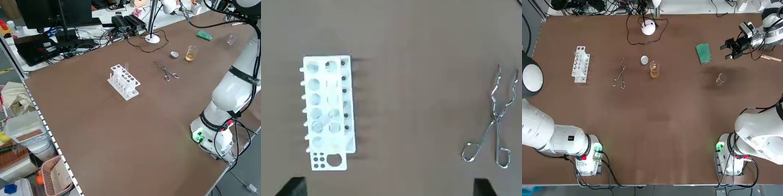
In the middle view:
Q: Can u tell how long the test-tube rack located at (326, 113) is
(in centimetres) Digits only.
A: 21.9
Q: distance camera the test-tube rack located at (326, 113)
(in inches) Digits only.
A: 21.4
